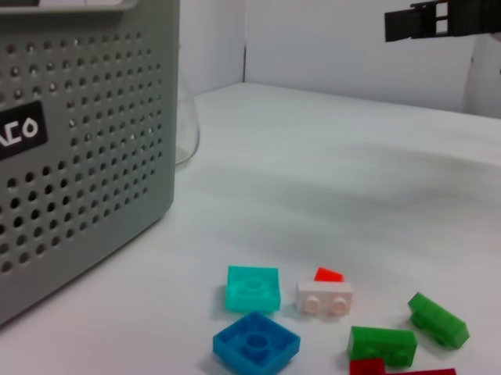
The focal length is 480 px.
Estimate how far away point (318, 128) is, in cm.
64.8
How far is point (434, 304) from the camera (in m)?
0.270
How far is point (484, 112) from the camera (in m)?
0.767
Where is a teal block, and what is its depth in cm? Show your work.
Pixel: (252, 288)
Endpoints: (225, 289), (279, 289)
Span in pixels = 279 − 225 = 54 px
True span ≈ 3.2 cm
Distance from the camera = focal length × true span ÷ span in pixels = 480 × 3.2 ÷ 54 = 28.4 cm
